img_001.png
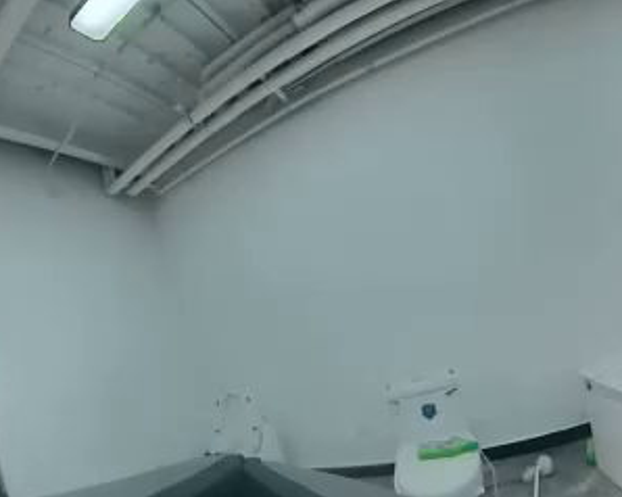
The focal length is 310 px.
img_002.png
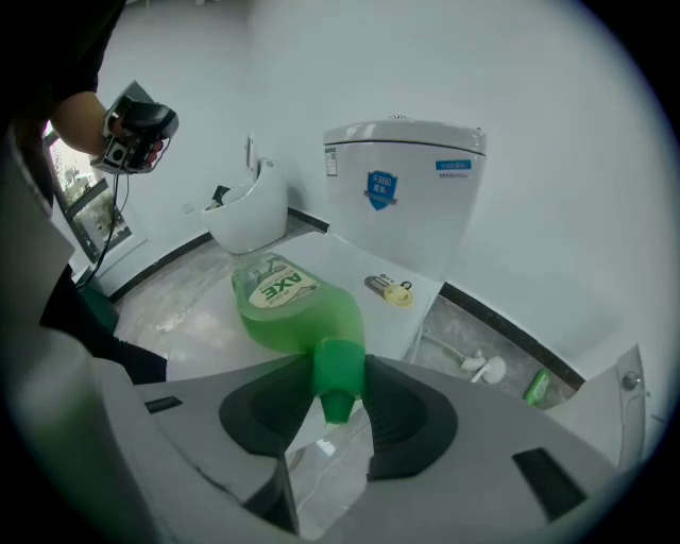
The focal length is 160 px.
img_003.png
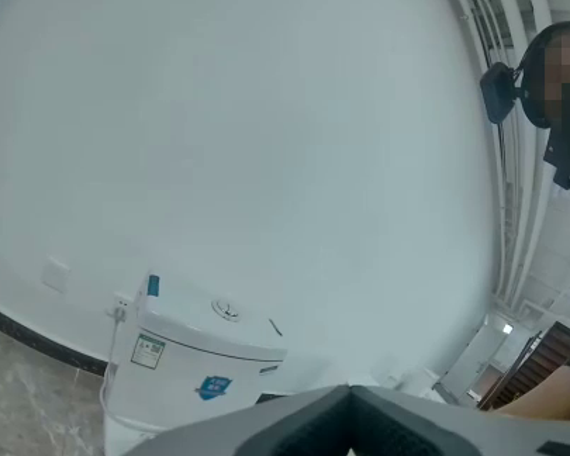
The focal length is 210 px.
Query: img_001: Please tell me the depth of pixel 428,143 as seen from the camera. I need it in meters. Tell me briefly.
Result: The camera is 2.5 m from pixel 428,143.
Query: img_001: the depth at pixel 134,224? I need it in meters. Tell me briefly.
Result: Depth: 3.1 m.
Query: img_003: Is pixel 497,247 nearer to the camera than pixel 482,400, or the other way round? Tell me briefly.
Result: Pixel 497,247 is the nearer one.
